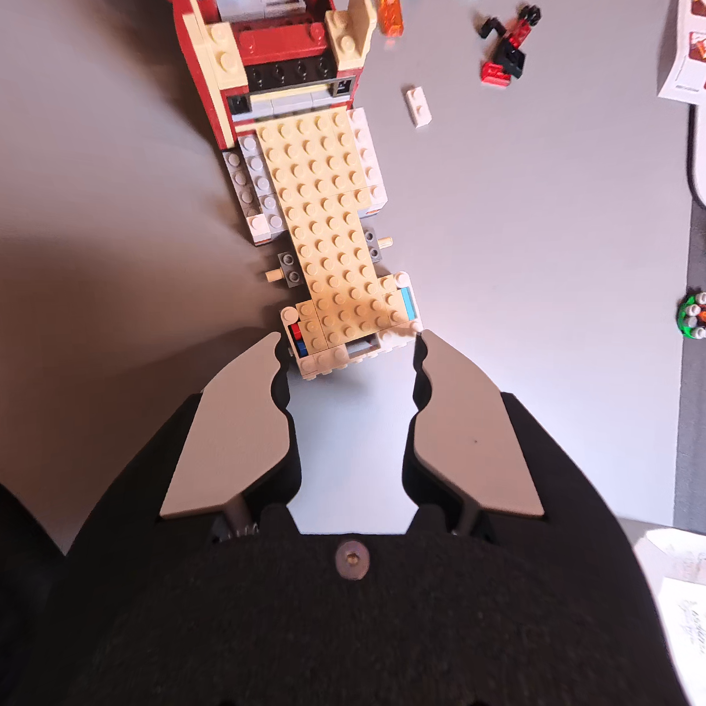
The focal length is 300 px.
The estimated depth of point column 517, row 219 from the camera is 175mm.
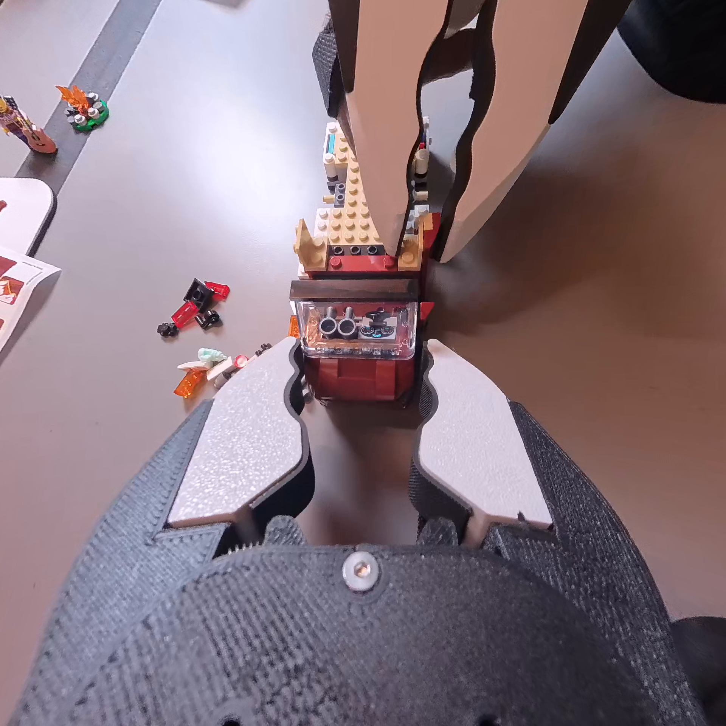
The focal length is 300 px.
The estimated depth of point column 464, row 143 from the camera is 110mm.
